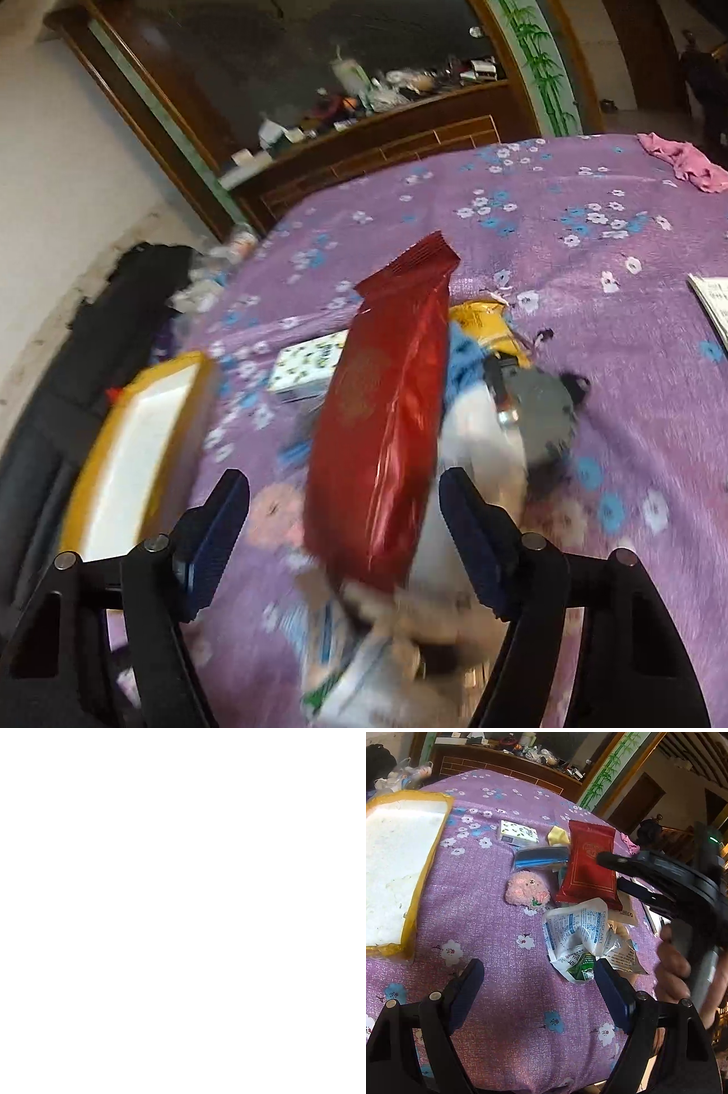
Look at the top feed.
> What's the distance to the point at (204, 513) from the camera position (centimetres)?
8.3
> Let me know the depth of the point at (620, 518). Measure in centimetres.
17.5
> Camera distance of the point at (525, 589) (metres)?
0.060
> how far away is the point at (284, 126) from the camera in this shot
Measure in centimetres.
131.6
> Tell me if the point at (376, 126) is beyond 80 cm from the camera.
yes
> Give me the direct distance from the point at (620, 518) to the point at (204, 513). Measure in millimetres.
253
